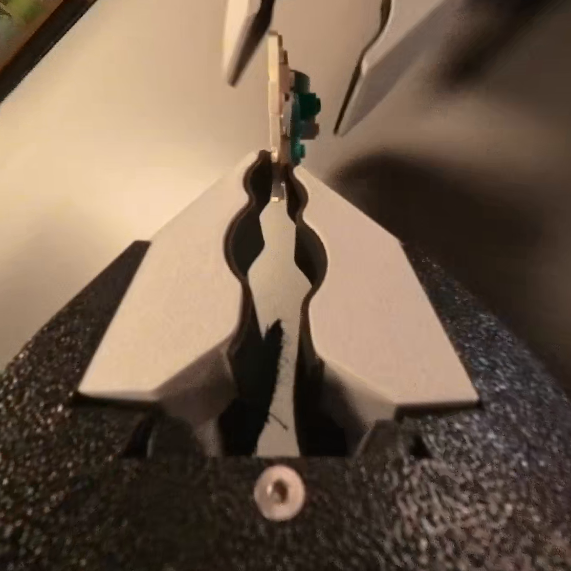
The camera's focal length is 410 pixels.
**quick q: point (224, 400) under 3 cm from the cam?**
no

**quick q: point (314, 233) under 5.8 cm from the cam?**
no

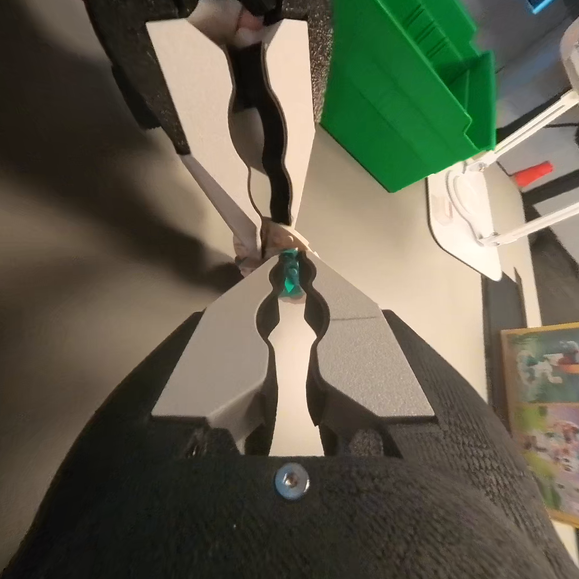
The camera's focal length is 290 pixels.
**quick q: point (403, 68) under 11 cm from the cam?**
no

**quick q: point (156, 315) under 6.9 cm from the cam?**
no

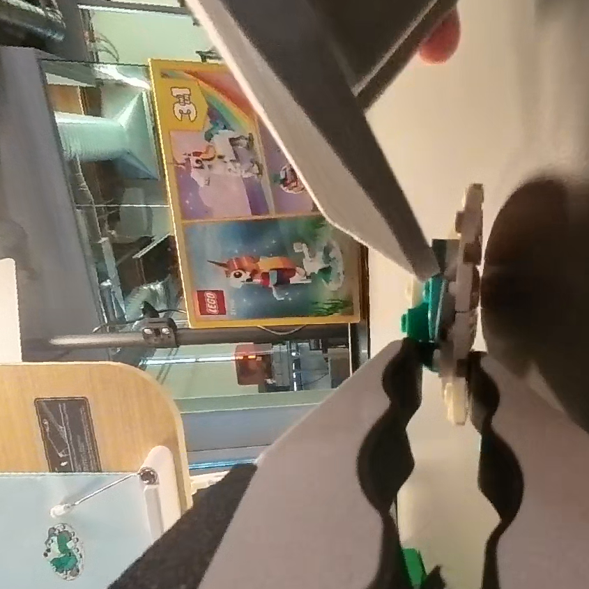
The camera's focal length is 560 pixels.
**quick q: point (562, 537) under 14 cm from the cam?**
yes

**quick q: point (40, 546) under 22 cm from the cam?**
no

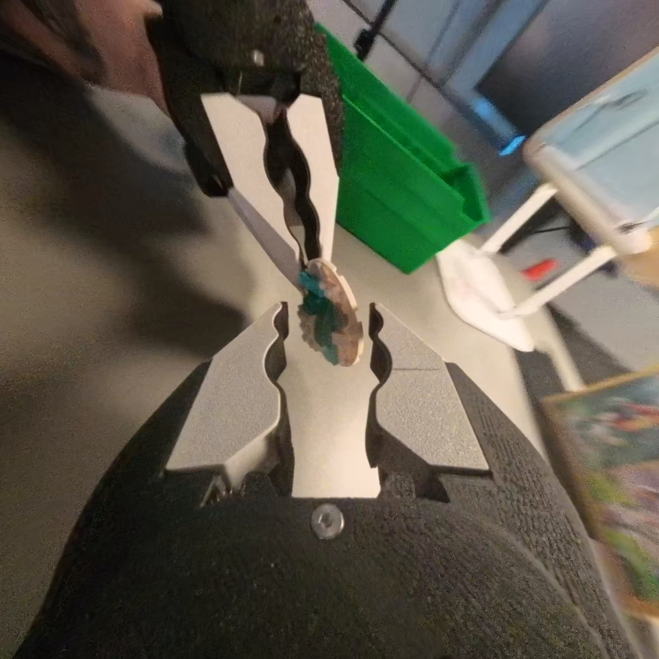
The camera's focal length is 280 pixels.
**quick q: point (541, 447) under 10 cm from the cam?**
no

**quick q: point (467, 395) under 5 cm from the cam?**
no

